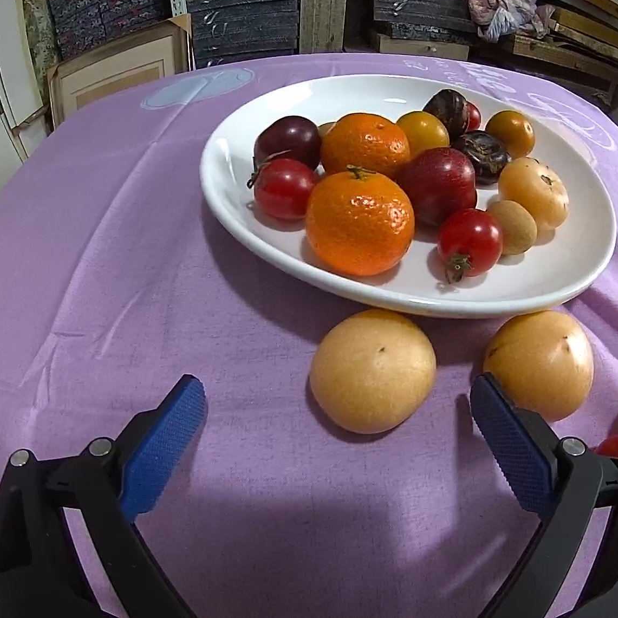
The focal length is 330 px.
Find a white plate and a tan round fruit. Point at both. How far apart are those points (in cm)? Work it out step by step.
White plate: at (558, 269), depth: about 14.3 cm
Tan round fruit: at (374, 364), depth: about 10.7 cm
Difference across the image: about 10.5 cm
Depth difference = 14.3 - 10.7 = 3.6 cm
Total distance = sqrt(difference across the image^2 + depth difference^2) = sqrt(10.5^2 + 3.6^2) = 11.1 cm
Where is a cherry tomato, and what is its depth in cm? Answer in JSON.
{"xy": [470, 235], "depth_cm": 13.2}
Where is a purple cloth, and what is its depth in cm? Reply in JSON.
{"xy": [97, 284], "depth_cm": 15.8}
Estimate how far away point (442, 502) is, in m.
0.097
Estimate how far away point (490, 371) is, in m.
0.114
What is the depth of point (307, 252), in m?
0.154
